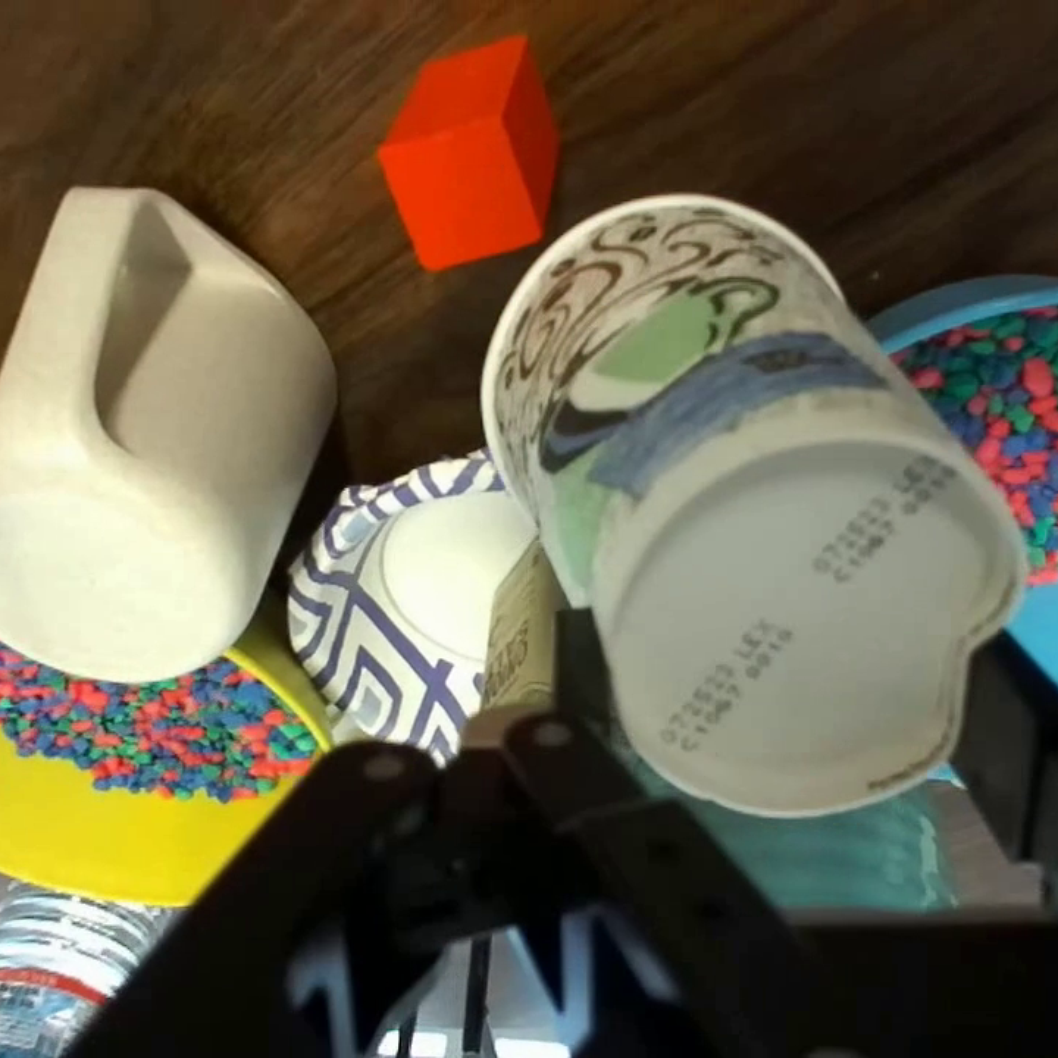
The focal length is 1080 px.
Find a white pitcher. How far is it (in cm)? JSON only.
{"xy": [127, 479], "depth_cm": 25.0}
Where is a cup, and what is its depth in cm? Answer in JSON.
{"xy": [781, 534], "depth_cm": 14.8}
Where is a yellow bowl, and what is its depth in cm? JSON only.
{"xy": [100, 842], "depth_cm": 44.1}
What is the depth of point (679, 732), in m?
0.158
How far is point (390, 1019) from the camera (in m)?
0.114
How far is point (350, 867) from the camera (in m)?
0.101
